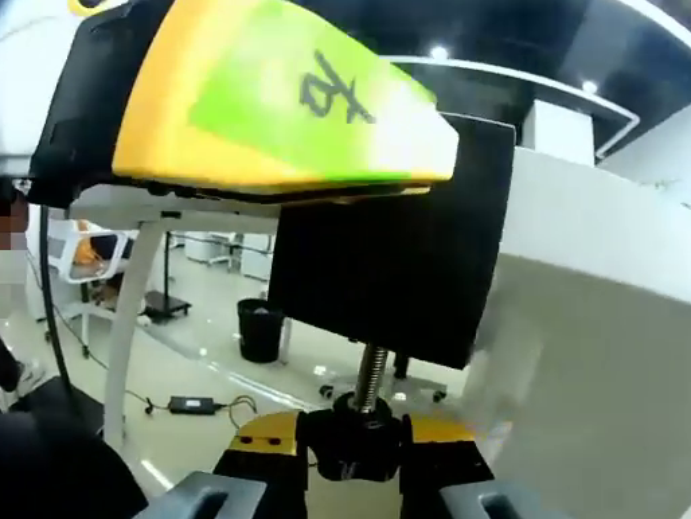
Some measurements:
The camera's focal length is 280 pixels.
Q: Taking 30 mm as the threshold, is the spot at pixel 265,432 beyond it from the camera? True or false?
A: True
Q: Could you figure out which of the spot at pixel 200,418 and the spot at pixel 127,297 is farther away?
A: It's the spot at pixel 200,418.
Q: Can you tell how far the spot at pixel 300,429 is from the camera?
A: Somewhere near 86 mm.
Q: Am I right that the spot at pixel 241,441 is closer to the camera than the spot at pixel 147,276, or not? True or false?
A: True
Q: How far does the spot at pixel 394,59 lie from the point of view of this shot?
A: The depth is 2539 mm.
